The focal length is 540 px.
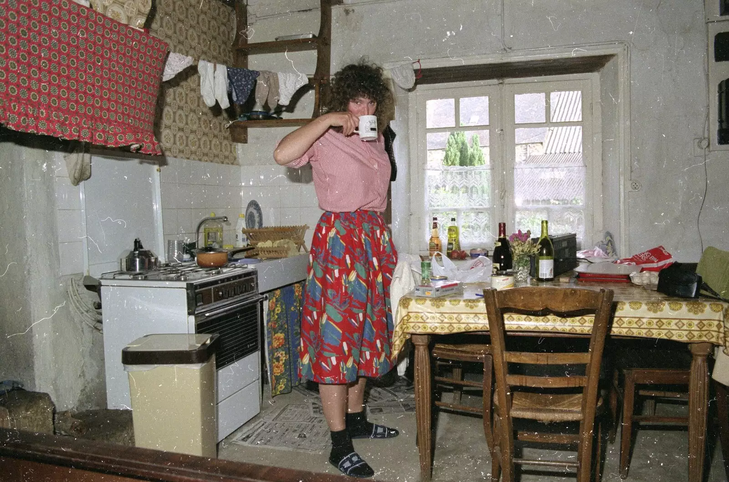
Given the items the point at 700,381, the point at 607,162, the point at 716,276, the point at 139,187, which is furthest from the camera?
the point at 607,162

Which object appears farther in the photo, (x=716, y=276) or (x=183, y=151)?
(x=183, y=151)

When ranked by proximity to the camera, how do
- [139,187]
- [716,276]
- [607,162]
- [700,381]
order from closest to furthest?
[700,381], [716,276], [139,187], [607,162]

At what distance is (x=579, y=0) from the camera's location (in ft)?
12.0

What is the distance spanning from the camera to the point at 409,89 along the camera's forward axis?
4207mm

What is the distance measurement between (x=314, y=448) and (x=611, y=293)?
1.59 m

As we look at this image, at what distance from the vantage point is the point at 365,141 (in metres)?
2.31

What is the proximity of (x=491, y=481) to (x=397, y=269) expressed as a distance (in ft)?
3.10

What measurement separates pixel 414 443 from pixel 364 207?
1194 millimetres

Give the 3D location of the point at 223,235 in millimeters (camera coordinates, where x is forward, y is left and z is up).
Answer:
(3969, 1031, 38)

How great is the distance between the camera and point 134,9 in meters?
2.69

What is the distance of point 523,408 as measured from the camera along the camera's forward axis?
6.27 ft

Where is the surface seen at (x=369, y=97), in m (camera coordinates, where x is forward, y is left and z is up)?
(2.38, -0.02, 0.62)

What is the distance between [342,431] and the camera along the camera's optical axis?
2.35 meters

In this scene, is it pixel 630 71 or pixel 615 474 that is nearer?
pixel 615 474

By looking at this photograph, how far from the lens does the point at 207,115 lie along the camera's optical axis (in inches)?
151

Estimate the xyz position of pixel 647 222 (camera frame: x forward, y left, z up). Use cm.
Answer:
(365, -190, 13)

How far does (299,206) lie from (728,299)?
2884 millimetres

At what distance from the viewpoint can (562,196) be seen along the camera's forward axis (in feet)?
13.3

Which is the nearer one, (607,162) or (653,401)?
(653,401)

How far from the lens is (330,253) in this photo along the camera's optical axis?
235 cm

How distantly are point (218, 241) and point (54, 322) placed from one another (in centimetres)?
130

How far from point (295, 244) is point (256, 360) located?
37.2 inches
